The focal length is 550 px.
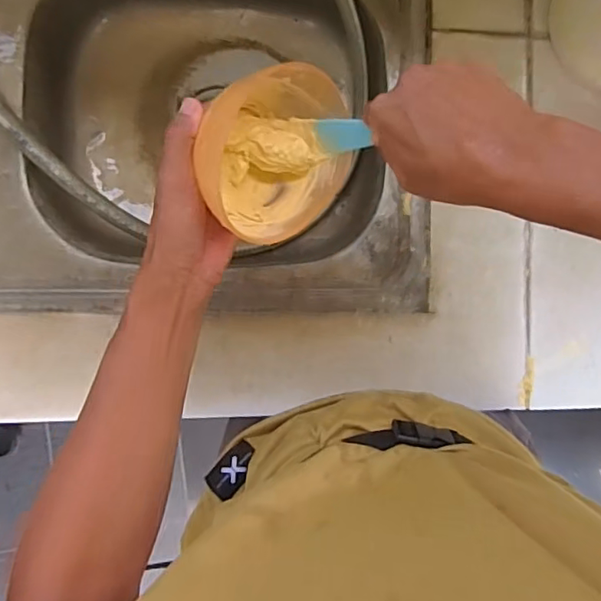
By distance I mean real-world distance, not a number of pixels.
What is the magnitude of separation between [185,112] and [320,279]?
238 mm

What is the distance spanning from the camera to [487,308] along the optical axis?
0.56 metres

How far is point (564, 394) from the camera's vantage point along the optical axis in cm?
56.3

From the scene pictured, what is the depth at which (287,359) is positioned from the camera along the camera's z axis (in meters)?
0.56

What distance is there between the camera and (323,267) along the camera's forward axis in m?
0.56

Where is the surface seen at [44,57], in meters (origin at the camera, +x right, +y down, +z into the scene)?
(-0.252, -0.245, 0.564)

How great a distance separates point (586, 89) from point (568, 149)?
0.36 metres

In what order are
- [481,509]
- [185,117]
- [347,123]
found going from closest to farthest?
1. [481,509]
2. [185,117]
3. [347,123]

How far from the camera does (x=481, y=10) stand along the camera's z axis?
1.741ft

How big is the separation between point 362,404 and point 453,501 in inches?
5.65

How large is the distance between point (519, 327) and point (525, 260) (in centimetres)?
7.2

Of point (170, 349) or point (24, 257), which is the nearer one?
point (170, 349)

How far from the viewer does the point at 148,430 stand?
394mm

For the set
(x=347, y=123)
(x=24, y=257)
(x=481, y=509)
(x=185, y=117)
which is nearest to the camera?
(x=481, y=509)

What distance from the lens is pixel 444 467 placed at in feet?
1.26

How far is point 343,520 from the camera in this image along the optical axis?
0.34 m

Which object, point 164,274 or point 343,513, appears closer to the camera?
point 343,513

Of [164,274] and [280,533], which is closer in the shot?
[280,533]

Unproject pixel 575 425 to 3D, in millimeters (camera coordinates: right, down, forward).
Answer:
(706, 314, 1359)

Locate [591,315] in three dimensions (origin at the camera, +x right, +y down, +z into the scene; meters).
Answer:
(0.312, 0.015, 0.557)

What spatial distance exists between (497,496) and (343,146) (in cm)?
26.7

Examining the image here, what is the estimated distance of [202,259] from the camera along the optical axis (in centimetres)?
40.1

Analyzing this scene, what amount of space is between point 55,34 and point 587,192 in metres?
0.53
